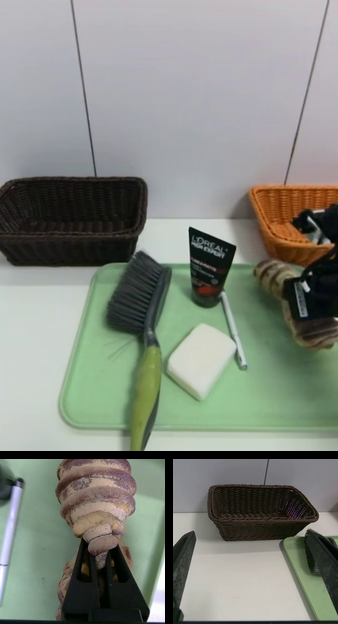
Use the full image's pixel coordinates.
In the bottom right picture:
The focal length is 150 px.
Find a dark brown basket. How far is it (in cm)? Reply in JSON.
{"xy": [262, 512], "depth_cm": 55.5}
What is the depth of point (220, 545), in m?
0.432
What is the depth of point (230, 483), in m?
0.490
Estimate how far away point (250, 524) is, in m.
0.369
